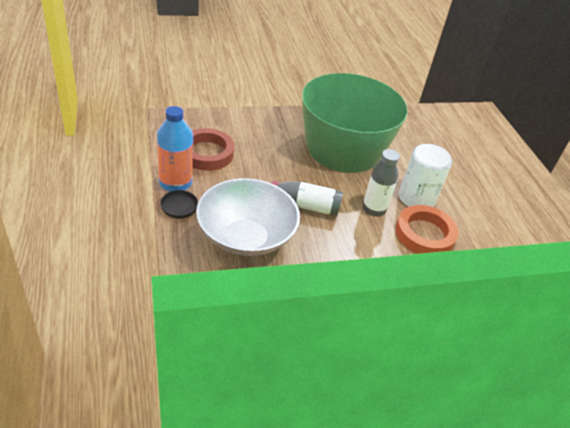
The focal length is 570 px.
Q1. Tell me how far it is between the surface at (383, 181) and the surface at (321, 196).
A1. 0.113 m

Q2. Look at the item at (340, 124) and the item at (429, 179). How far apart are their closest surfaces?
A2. 0.054 m

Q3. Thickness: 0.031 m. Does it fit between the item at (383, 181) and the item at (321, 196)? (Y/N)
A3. Y

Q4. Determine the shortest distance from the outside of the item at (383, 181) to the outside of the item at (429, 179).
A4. 0.036 m

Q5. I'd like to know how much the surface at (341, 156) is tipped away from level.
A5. 76°

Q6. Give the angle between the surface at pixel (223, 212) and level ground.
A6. 36°

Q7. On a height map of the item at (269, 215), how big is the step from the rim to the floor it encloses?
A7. 0.052 m

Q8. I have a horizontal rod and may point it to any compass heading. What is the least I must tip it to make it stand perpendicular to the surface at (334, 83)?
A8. 10°

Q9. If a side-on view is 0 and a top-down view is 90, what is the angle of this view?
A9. 43°

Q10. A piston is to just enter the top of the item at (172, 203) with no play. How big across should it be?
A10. 0.065 m

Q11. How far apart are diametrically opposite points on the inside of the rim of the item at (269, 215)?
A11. 0.168 m

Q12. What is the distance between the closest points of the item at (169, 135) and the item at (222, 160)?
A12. 0.021 m

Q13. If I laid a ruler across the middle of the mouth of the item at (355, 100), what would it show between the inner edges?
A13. 0.210 m

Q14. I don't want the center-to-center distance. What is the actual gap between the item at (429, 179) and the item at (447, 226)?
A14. 0.006 m

